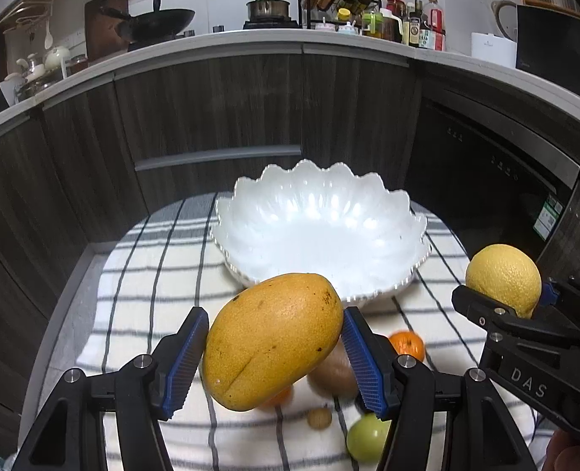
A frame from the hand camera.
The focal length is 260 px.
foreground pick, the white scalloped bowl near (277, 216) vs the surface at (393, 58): The white scalloped bowl near (277, 216).
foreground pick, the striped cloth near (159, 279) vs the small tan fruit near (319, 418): The small tan fruit.
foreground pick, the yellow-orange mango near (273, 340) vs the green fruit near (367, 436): The yellow-orange mango.
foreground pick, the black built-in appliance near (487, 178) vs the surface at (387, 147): The black built-in appliance near (487, 178).
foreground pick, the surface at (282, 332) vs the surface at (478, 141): The surface at (282, 332).
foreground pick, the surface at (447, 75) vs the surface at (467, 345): The surface at (467, 345).
